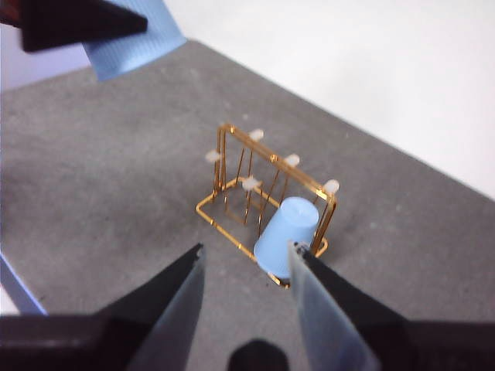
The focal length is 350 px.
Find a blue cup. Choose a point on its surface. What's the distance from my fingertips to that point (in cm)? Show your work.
Where the fingertips would meet: at (253, 251), depth: about 13.4 cm
Blue cup: at (295, 222), depth: about 46.5 cm
Forward = object depth - fingertip depth = 46.5 - 13.4 = 33.1 cm
Right of the fingertips: about 5.5 cm
Down from the fingertips: about 2.5 cm
Straight-line distance = sqrt(forward^2 + right^2 + down^2) = sqrt(33.1^2 + 5.5^2 + 2.5^2) = 33.6 cm
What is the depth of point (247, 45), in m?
1.005
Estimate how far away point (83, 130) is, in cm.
75.0
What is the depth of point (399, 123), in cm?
82.9
